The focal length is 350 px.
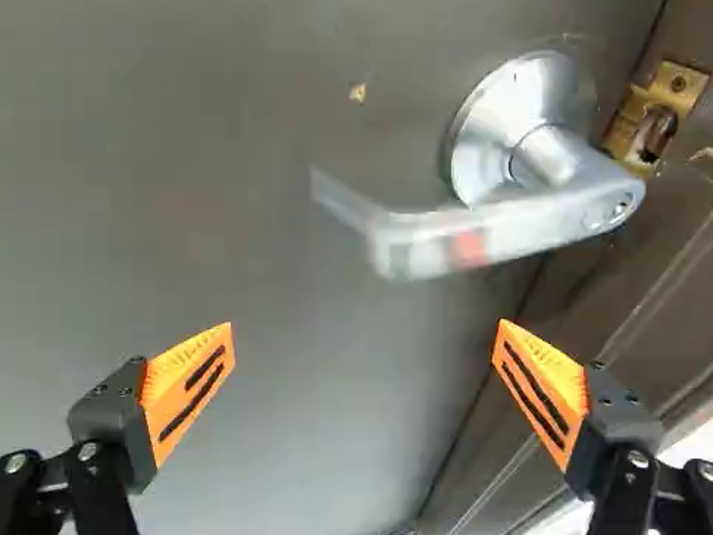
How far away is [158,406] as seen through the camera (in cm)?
12.7

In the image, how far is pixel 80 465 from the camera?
0.334 feet

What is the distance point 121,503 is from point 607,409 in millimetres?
148

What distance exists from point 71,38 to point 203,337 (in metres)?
0.150

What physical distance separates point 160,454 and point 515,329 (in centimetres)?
15.5

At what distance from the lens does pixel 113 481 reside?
0.099 meters

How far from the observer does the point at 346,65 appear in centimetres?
20.0

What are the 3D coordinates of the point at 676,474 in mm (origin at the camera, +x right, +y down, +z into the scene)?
(97, 62, 106)

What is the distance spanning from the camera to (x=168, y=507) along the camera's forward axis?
47.8 cm

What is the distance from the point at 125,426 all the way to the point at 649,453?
0.542ft

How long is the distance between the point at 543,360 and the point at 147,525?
59.6 centimetres

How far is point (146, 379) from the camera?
0.132 metres

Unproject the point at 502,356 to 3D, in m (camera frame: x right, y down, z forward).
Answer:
(0.073, 0.044, 0.178)

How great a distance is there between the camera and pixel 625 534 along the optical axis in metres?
0.087

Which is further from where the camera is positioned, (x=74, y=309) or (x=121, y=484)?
(x=74, y=309)

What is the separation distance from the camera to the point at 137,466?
0.117m

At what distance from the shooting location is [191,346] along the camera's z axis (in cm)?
15.6

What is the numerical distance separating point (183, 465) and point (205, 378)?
348 mm

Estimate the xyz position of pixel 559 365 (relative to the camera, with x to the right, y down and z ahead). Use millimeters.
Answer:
(81, 39, 142)
